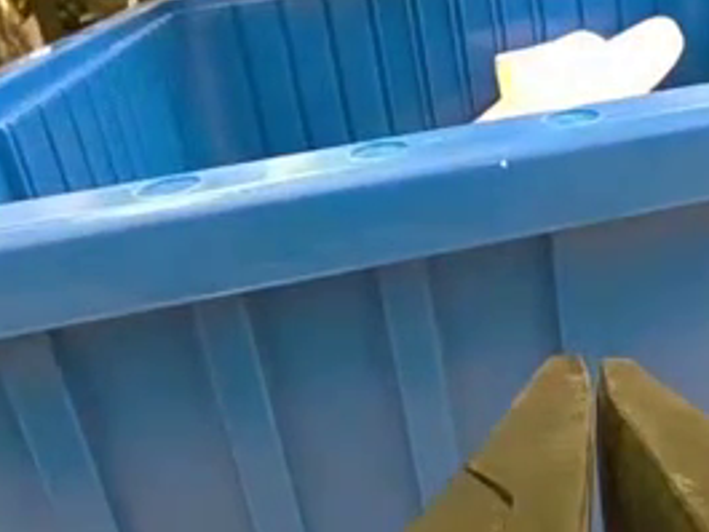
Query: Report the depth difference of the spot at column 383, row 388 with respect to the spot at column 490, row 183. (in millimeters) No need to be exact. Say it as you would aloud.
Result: Twenty-five millimetres.
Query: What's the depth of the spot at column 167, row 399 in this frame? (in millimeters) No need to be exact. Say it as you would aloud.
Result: One hundred sixty-eight millimetres.
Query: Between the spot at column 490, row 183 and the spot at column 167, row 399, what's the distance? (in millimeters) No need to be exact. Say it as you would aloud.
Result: Seventy-two millimetres.
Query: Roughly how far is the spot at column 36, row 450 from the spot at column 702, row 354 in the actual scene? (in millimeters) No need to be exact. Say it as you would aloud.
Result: One hundred twenty-four millimetres.
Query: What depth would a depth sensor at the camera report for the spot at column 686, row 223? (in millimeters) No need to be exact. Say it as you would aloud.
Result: One hundred fifty-two millimetres.
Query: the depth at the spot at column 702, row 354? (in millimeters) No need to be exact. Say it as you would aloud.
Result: One hundred sixty-three millimetres.
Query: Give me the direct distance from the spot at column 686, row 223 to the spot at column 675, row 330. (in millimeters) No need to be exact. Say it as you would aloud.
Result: Twenty-two millimetres.
